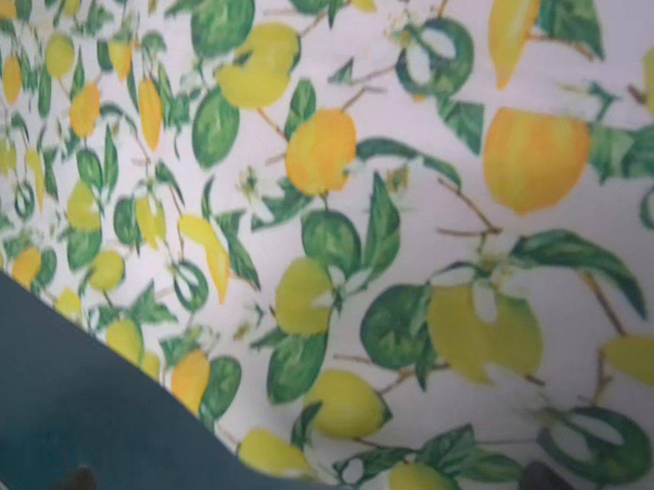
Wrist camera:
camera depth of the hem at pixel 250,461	14 cm
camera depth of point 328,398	12 cm
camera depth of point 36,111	21 cm
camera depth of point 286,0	13 cm
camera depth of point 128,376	18 cm
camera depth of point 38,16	20 cm
